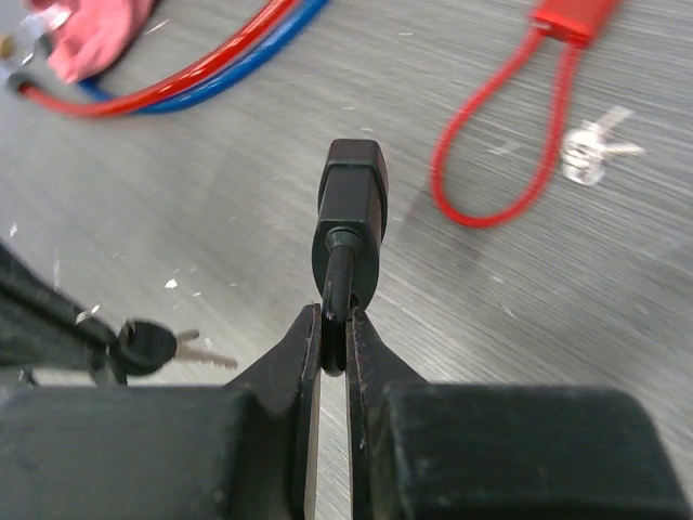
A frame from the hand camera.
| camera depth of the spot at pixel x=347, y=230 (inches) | 5.7 |
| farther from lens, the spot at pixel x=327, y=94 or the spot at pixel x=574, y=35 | spot at pixel x=327, y=94 |
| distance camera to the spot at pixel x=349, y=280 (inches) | 5.4 |
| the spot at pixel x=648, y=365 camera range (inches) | 7.7 |
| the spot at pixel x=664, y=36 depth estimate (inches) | 8.0 |
